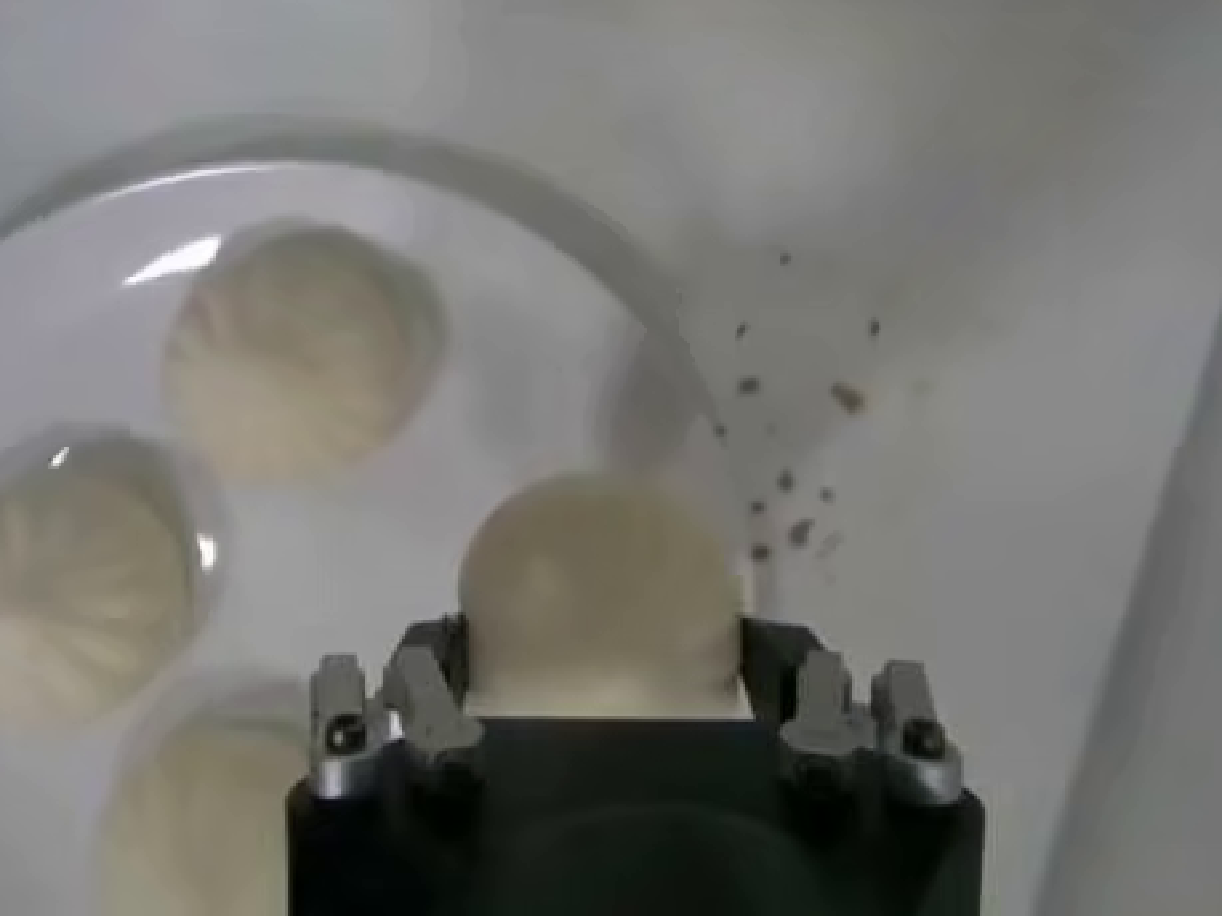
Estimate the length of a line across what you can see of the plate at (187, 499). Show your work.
Real size ≈ 18.0 cm
Edge pixels: (32, 221), (299, 700)
Size in the image = sqrt((299 - 32)^2 + (700 - 221)^2) = 548 px
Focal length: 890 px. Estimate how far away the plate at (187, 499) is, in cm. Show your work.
Depth = focal length * real size / size in the image = 890 * 18.0 / 548 = 29.2 cm
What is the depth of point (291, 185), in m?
0.288
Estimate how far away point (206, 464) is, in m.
0.303
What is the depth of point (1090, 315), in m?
0.366
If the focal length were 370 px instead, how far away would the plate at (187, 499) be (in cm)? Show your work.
Depth = focal length * real size / size in the image = 370 * 18.0 / 548 = 12.2 cm
